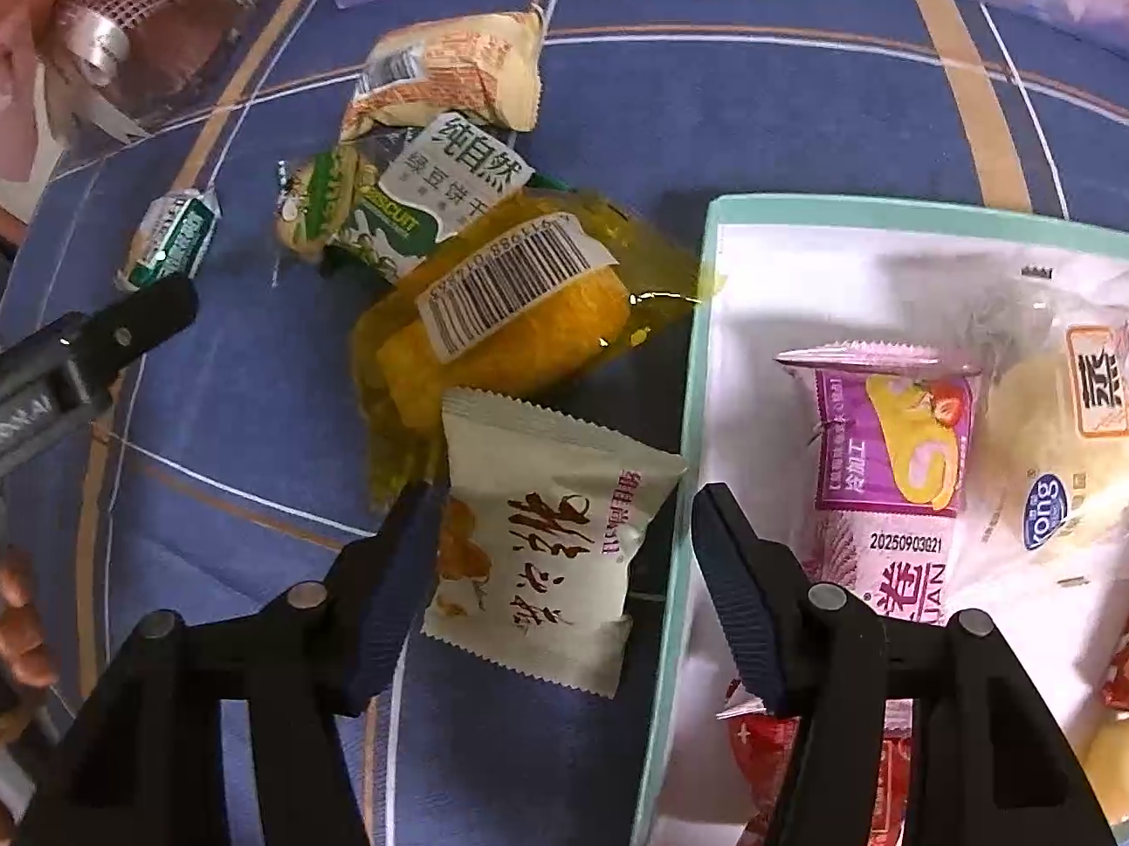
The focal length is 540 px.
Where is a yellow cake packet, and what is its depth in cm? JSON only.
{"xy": [553, 283], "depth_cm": 13.3}
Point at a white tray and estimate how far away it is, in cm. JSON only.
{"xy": [805, 267], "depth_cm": 15.7}
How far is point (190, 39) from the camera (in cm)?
28.5
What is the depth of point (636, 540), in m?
0.124
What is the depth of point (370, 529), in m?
0.171
